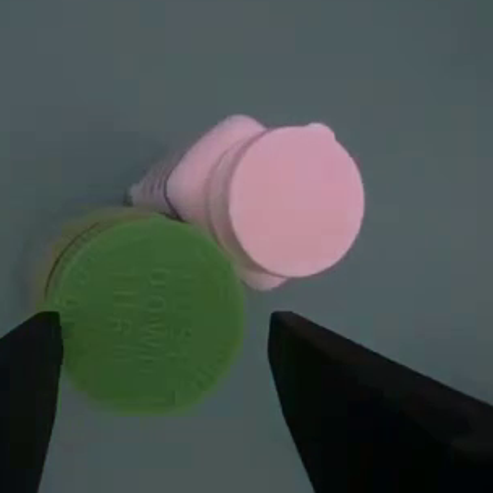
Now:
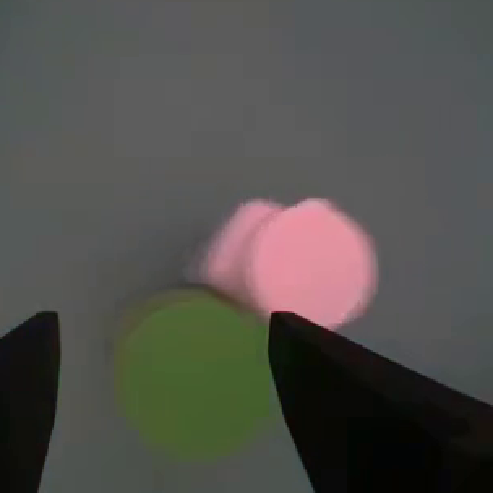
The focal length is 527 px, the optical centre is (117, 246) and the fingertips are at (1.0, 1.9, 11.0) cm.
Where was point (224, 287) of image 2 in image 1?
[186, 212]
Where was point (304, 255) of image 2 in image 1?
[293, 185]
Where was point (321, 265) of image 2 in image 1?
[315, 198]
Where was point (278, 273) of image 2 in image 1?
[257, 203]
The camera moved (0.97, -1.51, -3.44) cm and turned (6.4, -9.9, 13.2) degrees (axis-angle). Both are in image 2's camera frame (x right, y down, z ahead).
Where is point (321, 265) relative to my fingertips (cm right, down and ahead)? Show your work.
Same point in image 1: (315, 198)
Lens distortion: small
With the camera's turn undone = (315, 198) rotated by (-6.4, 9.9, -13.2) degrees = (413, 197)
Disparity in x = 413 - 321 = 92 px
Pixels from centre = 413 - 117 = 296 px
Depth = (focal length × move right - pixels from centre × move ahead) / disparity = (527 × 0.97 - 296 × (-3.44)) / 92 = (511.19 - (-1018.24)) / 92 = 1529.43 / 92 = 16.6 cm
Right of the camera = (x - centre x) × depth / focal length = (321 - 117) × 16.6 / 527 = 6.4 cm
Down from the camera = (y - centre y) × depth / focal length = (265 - 246) × 16.6 / 527 = 0.6 cm
From the fingertips = (right, down, depth) - fingertips = (6.4, 0.6, 16.6) - (1.0, 1.9, 11.0) = (5.4, -1.3, 5.6) cm
Between the fingers? no
